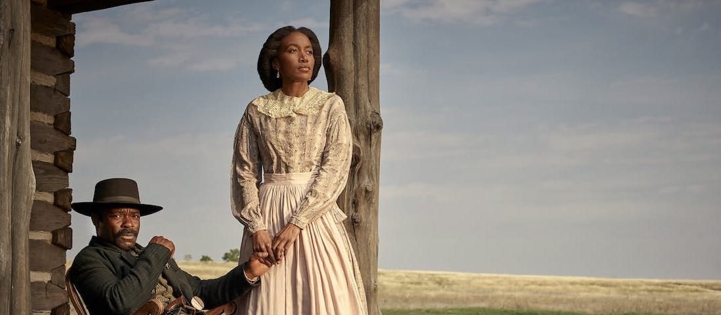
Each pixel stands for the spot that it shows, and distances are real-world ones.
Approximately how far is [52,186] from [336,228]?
115 inches

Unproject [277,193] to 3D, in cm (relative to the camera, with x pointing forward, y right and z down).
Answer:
(459, -39, 17)

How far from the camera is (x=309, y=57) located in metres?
4.72

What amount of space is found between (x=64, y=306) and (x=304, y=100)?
3051 mm

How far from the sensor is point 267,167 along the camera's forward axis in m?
4.67

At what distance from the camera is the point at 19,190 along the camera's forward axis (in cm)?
450

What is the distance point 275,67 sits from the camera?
15.8 feet

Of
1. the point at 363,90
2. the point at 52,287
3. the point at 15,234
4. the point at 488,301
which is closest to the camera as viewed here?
the point at 15,234

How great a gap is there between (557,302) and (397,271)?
702 cm

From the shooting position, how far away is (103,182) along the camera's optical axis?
434 centimetres

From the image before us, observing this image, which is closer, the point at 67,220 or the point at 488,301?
the point at 67,220

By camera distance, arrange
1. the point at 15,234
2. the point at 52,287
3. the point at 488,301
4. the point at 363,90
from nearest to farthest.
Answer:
the point at 15,234 → the point at 363,90 → the point at 52,287 → the point at 488,301

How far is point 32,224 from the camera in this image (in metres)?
6.59

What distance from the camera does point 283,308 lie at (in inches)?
178

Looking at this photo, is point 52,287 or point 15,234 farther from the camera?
point 52,287

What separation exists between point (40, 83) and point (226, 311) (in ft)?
9.91

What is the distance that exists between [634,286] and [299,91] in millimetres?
15959

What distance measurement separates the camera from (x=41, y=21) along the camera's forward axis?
6.73 metres

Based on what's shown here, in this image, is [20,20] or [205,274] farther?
[205,274]

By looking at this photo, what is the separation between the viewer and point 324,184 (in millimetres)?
4527

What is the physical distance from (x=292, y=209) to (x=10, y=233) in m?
1.29

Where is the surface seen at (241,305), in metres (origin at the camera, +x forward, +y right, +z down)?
(4.62, -0.56, 0.70)

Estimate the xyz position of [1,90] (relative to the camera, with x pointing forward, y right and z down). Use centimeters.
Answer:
(445, -163, -30)
